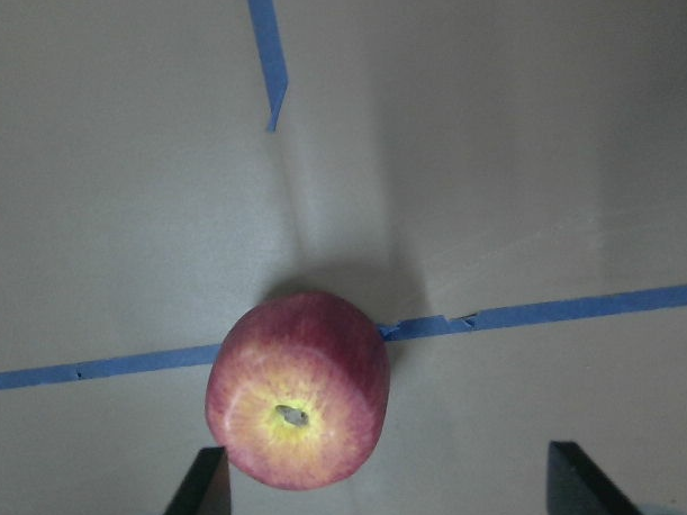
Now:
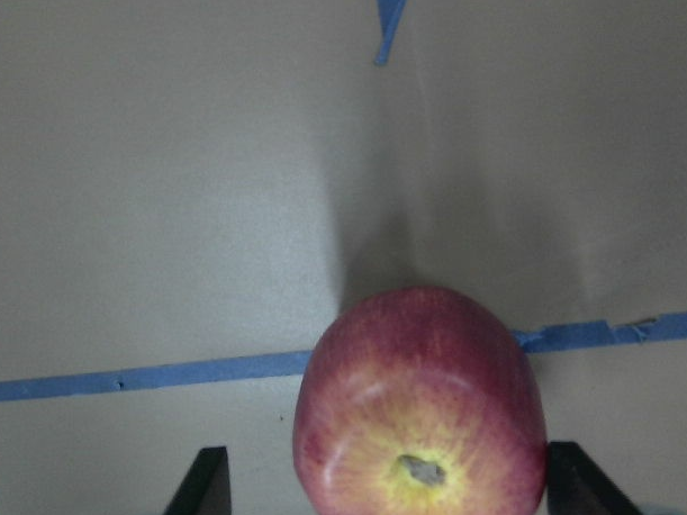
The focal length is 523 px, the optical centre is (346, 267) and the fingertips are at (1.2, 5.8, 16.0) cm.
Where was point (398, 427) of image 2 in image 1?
[272, 384]
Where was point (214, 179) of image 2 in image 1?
[151, 212]
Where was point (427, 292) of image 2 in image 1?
[307, 295]
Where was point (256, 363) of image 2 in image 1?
[188, 354]
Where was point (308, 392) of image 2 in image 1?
[215, 366]
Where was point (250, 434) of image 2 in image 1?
[184, 412]
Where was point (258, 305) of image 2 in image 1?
[187, 308]
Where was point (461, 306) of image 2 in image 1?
[329, 304]
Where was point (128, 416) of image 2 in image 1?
[85, 401]
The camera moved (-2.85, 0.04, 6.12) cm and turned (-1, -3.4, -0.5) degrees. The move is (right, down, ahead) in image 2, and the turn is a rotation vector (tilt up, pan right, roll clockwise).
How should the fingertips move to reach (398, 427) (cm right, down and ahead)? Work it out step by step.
Same point in image 1: (272, 384)
Lens distortion: small
Without the rotation = (272, 384) rotated by (1, 3.4, 0.5) degrees = (303, 373)
Parallax in x = 303 - 398 = -95 px
Pixels from centre = 303 - 346 = -43 px
Depth = (focal length × move right - pixels from centre × move ahead) / parallax = (523 × (-2.85) - (-43) × 6.12) / (-95) = (-1490.55 - (-263.16)) / (-95) = -1227.39 / (-95) = 12.9 cm
Right of the camera = (x - centre x) × depth / focal length = (398 - 346) × 12.9 / 523 = 1.3 cm
Down from the camera = (y - centre y) × depth / focal length = (427 - 267) × 12.9 / 523 = 3.9 cm
From the fingertips = (right, down, depth) - fingertips = (1.3, 3.9, 12.9) - (1.2, 5.8, 16.0) = (0.1, -1.9, -3.1) cm
Would the fingertips close on that exact spot? no
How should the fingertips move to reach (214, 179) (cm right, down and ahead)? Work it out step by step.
Same point in image 1: (151, 212)
Lens distortion: small
Without the rotation = (151, 212) rotated by (1, 3.4, 0.5) degrees = (186, 202)
Parallax in x = 186 - 214 = -28 px
Pixels from centre = 186 - 346 = -160 px
Depth = (focal length × move right - pixels from centre × move ahead) / parallax = (523 × (-2.85) - (-160) × 6.12) / (-28) = (-1490.55 - (-979.2)) / (-28) = -511.35 / (-28) = 18.3 cm
Right of the camera = (x - centre x) × depth / focal length = (214 - 346) × 18.3 / 523 = -4.6 cm
Down from the camera = (y - centre y) × depth / focal length = (179 - 267) × 18.3 / 523 = -3.1 cm
From the fingertips = (right, down, depth) - fingertips = (-4.6, -3.1, 18.3) - (1.2, 5.8, 16.0) = (-5.8, -8.9, 2.3) cm
Would the fingertips close on that exact spot? no
